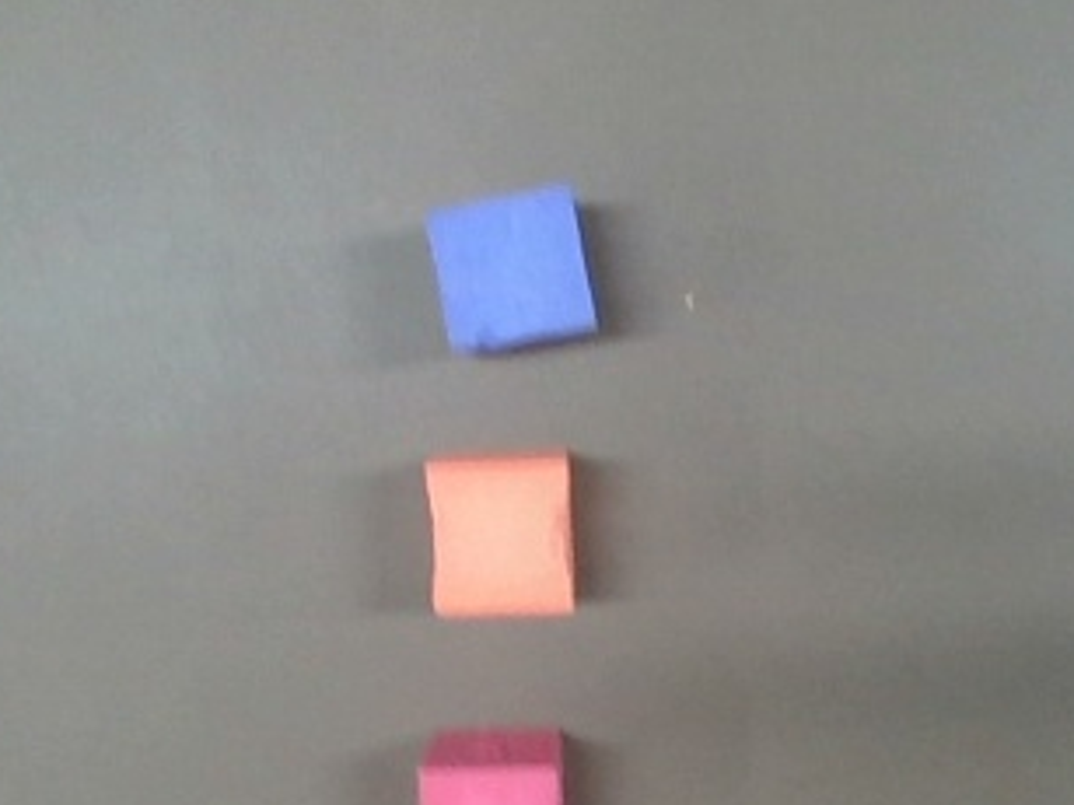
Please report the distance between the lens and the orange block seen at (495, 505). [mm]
568 mm
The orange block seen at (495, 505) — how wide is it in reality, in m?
0.059 m
